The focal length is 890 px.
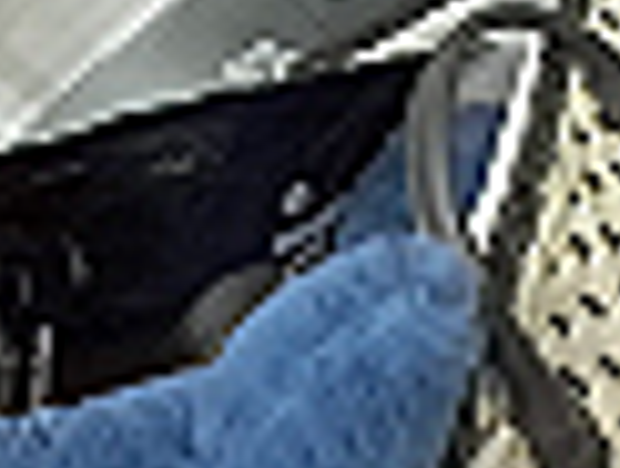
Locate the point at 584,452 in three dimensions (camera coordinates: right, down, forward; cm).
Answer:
(7.7, 6.1, 25.2)

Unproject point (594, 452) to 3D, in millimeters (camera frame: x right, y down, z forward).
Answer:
(80, 61, 253)

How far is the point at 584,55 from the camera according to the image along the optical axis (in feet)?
1.011

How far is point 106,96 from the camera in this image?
71.7cm

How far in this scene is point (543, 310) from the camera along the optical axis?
276 mm

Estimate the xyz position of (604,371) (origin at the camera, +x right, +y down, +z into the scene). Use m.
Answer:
(0.094, 0.044, 0.287)

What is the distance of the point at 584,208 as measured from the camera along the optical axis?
0.299 metres

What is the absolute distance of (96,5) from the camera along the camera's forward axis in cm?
69.2

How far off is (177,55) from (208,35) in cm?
3.9

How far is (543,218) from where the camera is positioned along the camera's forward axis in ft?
0.939

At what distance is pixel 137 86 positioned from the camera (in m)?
0.690

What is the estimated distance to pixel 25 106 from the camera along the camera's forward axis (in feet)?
2.732

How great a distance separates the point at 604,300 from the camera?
0.965ft
